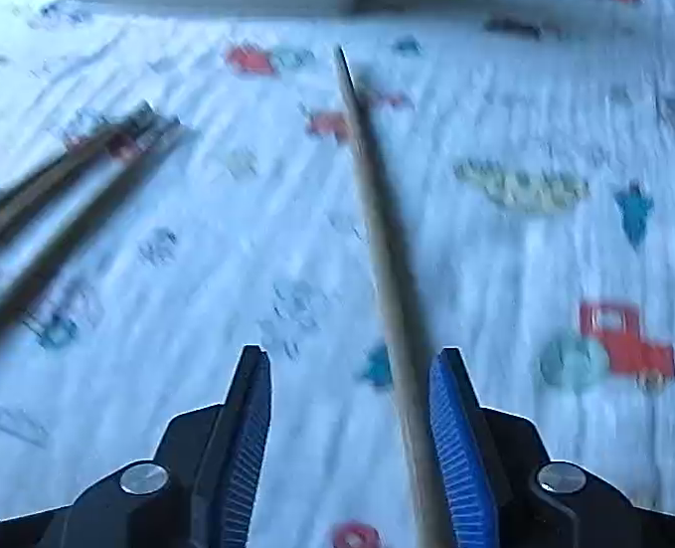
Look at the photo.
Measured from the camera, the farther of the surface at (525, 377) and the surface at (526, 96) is the surface at (526, 96).
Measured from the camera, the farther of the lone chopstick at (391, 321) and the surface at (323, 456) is the lone chopstick at (391, 321).
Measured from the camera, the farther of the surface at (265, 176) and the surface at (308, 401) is the surface at (265, 176).
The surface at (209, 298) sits 0.19 m from the camera.
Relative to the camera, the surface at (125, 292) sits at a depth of 0.19 m.
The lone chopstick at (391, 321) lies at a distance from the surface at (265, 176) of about 0.08 m.
